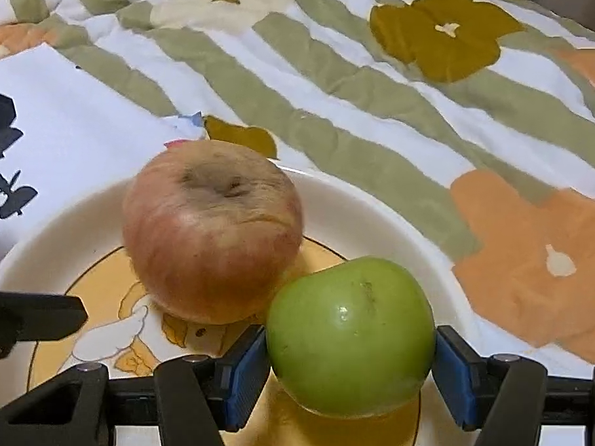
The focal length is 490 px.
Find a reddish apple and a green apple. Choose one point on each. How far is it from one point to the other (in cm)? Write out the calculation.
Reddish apple: at (213, 231), depth: about 15.6 cm
Green apple: at (351, 336), depth: about 11.9 cm
Gap in the image plane: about 5.1 cm
Depth gap = 15.6 - 11.9 = 3.7 cm
Distance = sqrt(gap in the image plane^2 + depth gap^2) = sqrt(5.1^2 + 3.7^2) = 6.3 cm
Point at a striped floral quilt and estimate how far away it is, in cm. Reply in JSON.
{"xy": [537, 112], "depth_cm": 60.5}
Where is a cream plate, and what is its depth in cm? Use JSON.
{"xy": [32, 243], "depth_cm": 18.0}
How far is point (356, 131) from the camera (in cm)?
59.8
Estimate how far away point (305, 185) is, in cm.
22.5
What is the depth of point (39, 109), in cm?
29.4
